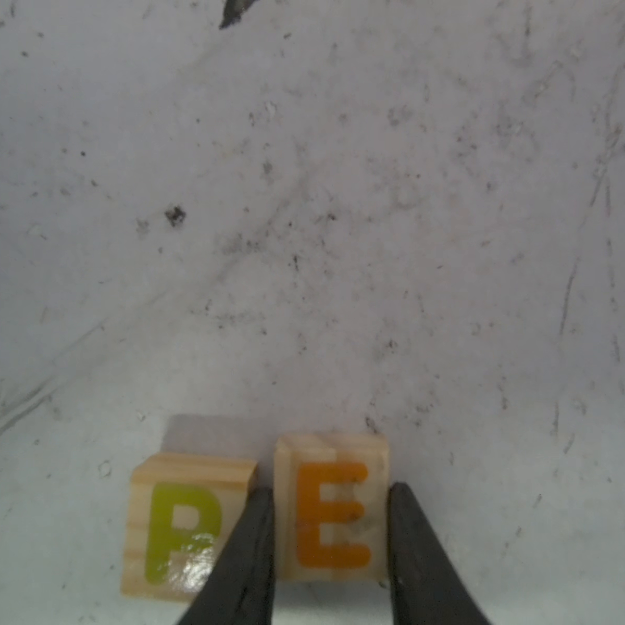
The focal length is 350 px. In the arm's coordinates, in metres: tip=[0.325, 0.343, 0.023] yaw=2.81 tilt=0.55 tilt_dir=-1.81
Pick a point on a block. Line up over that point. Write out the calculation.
Block: pixel (332, 470)
Where the gripper would land: (330, 505)
Error right in the picture ≈ 0.001 m
Error up in the picture ≈ 0.011 m
Picture right, in the arm's axes = (cos(yaw), sin(yaw)) = (cos(2.81), sin(2.81)) = (-0.946, 0.326)
Picture up, in the arm's axes = (-sin(yaw), cos(yaw)) = (-0.326, -0.946)
Move = error right × picture right + error up × picture up = 0.001 × (-0.946, 0.326) + 0.011 × (-0.326, -0.946) = (-0.005, -0.010) m
New position = tip + move = (0.325, 0.343) + (-0.005, -0.010) = (0.320, 0.333) m
Length of the move = √((-0.005)² + (-0.010)²) = 0.011 m
Lined up before moving (within 0.02 m)? 0.011 < 0.02, so yes
